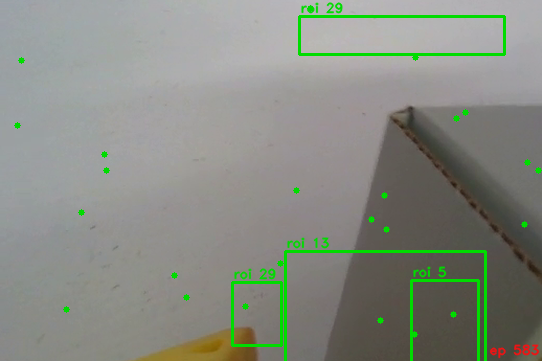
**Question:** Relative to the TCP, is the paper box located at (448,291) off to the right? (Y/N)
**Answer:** Y.

